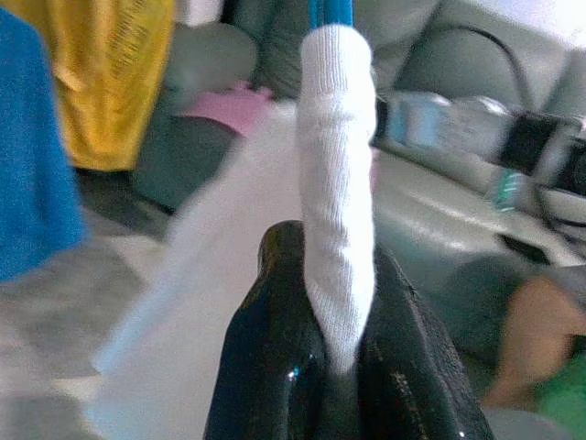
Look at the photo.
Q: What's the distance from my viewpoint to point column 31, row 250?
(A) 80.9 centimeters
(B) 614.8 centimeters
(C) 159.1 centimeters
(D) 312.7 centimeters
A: (A) 80.9 centimeters
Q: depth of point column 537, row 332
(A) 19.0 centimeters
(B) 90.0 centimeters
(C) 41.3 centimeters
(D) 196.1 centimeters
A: (B) 90.0 centimeters
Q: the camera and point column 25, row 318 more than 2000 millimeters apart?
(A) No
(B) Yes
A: (A) No
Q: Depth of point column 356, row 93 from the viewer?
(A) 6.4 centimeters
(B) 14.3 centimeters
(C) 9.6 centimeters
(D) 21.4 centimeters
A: (A) 6.4 centimeters
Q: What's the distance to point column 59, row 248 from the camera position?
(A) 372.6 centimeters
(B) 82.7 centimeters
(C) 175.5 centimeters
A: (B) 82.7 centimeters
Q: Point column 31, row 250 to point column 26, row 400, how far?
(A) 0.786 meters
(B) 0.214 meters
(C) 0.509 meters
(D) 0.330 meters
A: (D) 0.330 meters
